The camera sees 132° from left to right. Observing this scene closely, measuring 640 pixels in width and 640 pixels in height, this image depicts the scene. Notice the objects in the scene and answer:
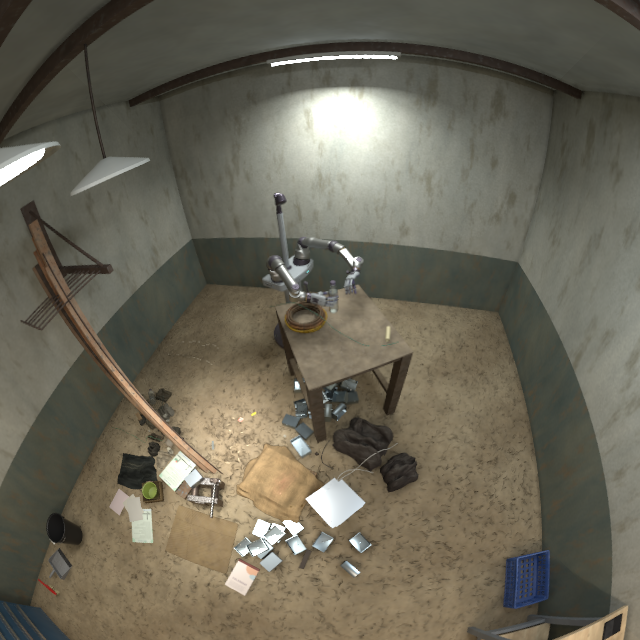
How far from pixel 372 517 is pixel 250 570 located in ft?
3.065

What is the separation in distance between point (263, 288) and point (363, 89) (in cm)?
268.0

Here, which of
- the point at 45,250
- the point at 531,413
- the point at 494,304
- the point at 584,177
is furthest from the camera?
the point at 494,304

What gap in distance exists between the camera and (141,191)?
7.566 feet

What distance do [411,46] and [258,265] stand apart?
2.911 metres

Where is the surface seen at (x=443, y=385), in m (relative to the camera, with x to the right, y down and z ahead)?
(1.148, 0.609, 2.365)

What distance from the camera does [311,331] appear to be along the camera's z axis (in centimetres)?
184.8

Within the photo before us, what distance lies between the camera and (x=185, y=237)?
3.206m

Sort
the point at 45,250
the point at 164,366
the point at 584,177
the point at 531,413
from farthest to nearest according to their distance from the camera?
the point at 164,366 → the point at 531,413 → the point at 584,177 → the point at 45,250

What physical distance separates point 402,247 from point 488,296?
4.141 ft

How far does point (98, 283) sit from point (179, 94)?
216.2cm

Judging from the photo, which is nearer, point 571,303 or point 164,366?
point 571,303

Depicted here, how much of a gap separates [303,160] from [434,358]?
7.740 feet

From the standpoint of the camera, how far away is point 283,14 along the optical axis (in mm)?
745

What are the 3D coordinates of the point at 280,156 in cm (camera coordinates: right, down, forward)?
(-39.4, -163.3, 243.1)

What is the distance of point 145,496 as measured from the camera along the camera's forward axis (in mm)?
1593

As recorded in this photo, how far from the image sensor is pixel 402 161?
2224 millimetres

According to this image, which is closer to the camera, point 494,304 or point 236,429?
point 236,429

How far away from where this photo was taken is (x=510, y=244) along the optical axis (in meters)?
2.445

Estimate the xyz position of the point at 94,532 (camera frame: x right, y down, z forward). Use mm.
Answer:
(-1921, 1810, 1298)

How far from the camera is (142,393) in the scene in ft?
7.995

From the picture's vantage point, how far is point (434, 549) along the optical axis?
1.336 m

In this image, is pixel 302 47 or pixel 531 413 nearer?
pixel 302 47
